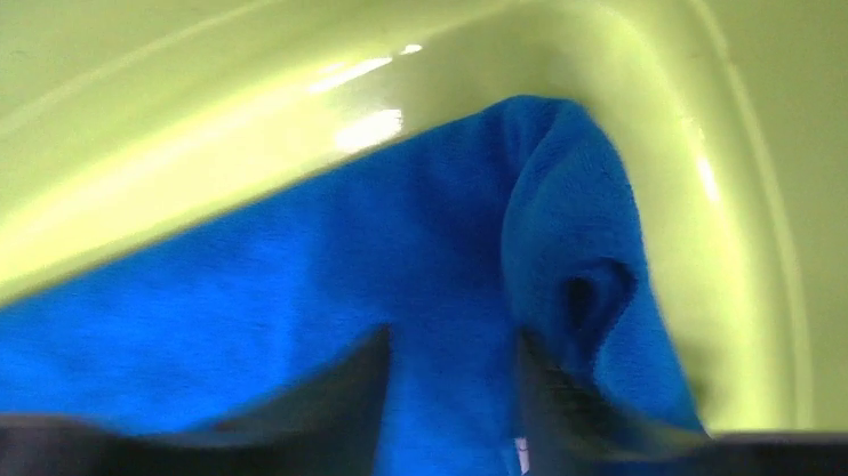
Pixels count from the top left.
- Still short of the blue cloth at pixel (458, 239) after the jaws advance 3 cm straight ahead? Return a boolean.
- False
